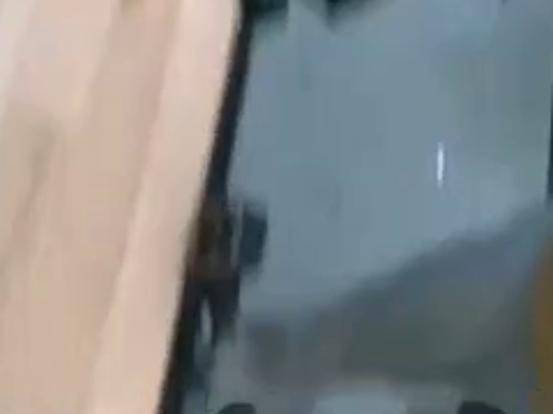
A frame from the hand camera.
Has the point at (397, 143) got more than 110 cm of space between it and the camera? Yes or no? yes
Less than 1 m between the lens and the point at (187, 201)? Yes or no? yes
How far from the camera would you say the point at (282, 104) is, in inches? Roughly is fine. about 71 in
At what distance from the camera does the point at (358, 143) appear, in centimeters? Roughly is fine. about 194 cm
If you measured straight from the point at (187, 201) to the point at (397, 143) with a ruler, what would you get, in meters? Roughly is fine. about 1.58 m
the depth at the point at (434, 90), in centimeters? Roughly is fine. about 219 cm
